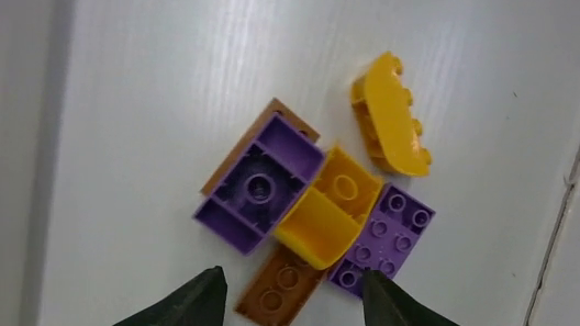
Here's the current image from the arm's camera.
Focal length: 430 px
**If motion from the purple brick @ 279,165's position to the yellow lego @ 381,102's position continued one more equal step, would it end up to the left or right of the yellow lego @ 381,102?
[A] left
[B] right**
B

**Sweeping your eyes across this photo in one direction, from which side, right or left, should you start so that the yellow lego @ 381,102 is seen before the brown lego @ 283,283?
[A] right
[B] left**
A

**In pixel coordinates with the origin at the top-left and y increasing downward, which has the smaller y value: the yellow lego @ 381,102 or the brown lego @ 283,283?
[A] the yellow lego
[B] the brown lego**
A

